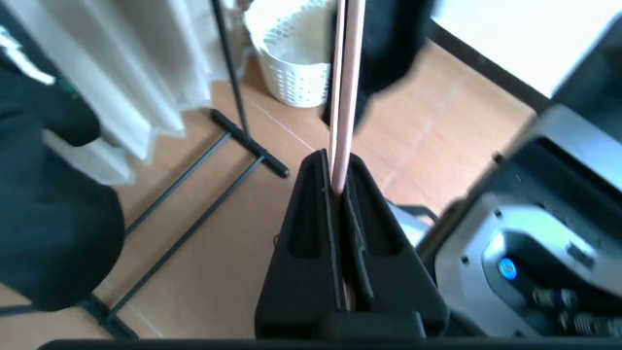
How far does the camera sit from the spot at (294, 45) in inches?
54.2 inches.
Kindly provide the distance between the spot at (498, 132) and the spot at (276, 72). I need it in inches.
38.1 inches.
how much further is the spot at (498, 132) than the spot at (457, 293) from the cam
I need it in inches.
41.1 inches.
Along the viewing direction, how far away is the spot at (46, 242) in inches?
13.2 inches.
